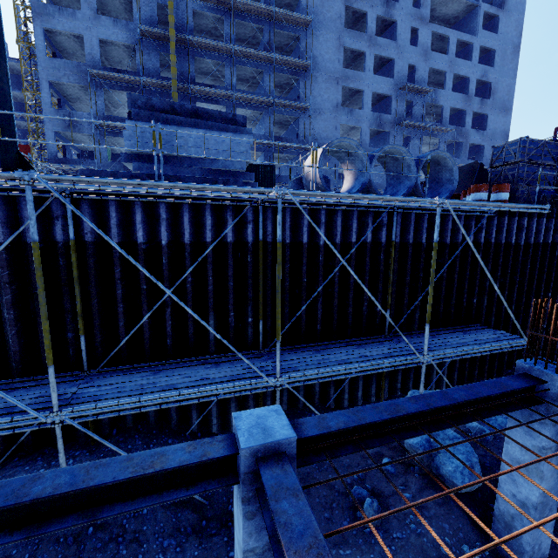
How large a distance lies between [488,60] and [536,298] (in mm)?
45765

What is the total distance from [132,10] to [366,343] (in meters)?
37.4

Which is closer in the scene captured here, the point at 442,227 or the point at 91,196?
the point at 91,196

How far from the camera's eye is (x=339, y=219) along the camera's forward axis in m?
7.68

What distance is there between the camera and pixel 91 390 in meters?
5.57

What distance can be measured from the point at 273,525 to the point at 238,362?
14.5 feet

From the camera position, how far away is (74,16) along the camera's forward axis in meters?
23.6

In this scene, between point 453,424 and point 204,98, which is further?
point 204,98

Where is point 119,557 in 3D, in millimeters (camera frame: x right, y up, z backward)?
(-2735, -4762, -4770)

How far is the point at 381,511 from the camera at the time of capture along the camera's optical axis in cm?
574

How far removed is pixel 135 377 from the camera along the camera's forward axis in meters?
6.09

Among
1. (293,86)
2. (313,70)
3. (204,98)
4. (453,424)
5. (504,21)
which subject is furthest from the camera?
(504,21)

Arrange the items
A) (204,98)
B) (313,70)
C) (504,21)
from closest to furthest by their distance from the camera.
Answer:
(204,98) < (313,70) < (504,21)

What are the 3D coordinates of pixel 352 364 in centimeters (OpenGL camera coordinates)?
(179, -209, -678)

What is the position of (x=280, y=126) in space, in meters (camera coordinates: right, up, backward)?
(0.16, 18.90, -34.66)

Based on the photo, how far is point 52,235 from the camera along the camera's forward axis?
19.1 ft

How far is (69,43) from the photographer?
2572cm

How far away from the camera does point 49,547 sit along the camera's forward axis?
15.3ft

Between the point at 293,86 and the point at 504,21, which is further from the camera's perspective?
the point at 504,21

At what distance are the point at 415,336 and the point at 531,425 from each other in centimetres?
398

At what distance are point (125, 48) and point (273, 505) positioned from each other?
36696 millimetres

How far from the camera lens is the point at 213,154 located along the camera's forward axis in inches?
374

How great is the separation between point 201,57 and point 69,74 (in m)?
11.6
